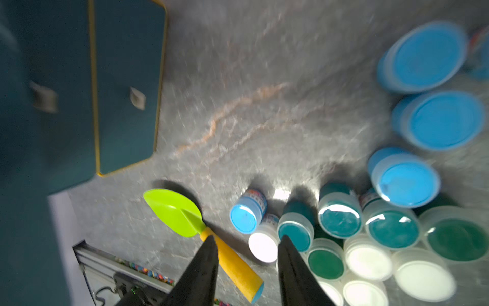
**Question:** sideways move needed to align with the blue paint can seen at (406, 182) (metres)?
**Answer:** Right by 0.108m.

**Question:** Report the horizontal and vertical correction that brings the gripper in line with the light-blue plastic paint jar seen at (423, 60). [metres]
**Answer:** Right by 0.105m and up by 0.086m.

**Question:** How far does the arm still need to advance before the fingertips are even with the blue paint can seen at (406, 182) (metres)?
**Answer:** 0.033m.

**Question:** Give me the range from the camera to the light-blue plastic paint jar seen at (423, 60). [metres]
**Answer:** 0.102m.

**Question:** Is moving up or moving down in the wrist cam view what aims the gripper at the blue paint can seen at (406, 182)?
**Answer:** Up.

